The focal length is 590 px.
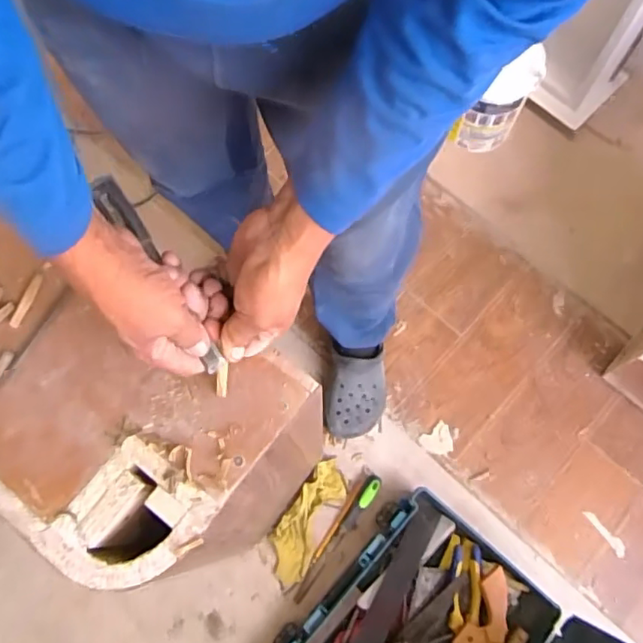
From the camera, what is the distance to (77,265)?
39.3cm

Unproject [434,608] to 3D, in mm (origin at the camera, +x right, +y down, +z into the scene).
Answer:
(186, 474, 973)

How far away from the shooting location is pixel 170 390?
0.518 m

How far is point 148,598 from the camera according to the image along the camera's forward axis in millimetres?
1029

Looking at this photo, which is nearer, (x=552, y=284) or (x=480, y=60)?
(x=480, y=60)

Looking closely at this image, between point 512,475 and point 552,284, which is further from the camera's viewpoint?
point 552,284

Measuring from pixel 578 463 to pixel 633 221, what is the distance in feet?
1.757

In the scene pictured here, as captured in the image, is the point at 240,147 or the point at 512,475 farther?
the point at 512,475

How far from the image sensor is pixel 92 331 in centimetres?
53.1

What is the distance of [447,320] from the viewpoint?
1.201 meters

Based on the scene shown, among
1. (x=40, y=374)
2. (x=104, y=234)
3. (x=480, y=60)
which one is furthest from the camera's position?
(x=40, y=374)

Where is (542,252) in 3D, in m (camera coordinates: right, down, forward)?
(0.469, -0.146, 1.251)

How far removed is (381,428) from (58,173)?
856mm

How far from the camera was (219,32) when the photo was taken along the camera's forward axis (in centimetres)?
35.3

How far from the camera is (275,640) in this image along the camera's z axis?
39.23 inches

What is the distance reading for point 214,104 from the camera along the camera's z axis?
0.661m

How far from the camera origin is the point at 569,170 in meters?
1.310

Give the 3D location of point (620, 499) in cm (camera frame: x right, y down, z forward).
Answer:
(55.1, 32.7, 108.6)

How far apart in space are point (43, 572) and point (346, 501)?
0.545 meters

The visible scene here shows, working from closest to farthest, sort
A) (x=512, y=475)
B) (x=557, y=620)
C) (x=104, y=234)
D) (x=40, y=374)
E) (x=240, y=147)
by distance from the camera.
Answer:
(x=104, y=234) → (x=40, y=374) → (x=240, y=147) → (x=557, y=620) → (x=512, y=475)

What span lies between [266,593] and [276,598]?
0.019 m

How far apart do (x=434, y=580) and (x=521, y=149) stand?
3.006 feet

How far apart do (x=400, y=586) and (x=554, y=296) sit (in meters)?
0.645
